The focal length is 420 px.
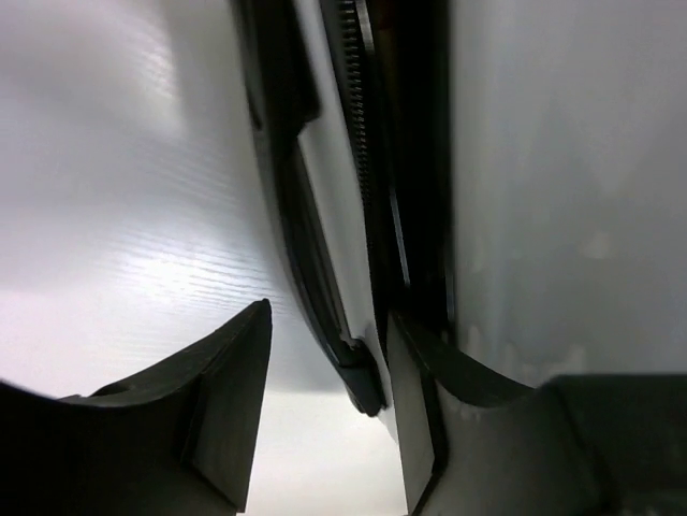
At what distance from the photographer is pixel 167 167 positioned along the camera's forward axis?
19.8cm

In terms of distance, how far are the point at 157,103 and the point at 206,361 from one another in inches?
5.53

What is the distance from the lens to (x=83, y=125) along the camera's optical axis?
17.4 centimetres

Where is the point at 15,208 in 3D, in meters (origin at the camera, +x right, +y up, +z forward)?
(-0.140, 0.021, 0.175)

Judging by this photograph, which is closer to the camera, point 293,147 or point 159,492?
point 159,492

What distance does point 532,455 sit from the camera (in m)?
0.041

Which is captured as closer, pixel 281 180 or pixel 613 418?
pixel 613 418

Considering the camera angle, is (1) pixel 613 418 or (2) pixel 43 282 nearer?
(1) pixel 613 418

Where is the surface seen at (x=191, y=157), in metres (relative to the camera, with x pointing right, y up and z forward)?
(-0.075, 0.048, 0.201)

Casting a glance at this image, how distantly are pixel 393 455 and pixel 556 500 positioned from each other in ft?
1.423

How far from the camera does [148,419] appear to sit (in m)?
0.058

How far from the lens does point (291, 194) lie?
0.140m

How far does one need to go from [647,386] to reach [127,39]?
0.662 ft

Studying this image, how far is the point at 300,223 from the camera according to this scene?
0.486 ft

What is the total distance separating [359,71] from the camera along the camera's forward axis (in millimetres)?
109

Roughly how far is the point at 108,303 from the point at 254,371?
5.23 inches

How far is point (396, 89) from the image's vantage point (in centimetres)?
11.2

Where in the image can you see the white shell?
[558,172]
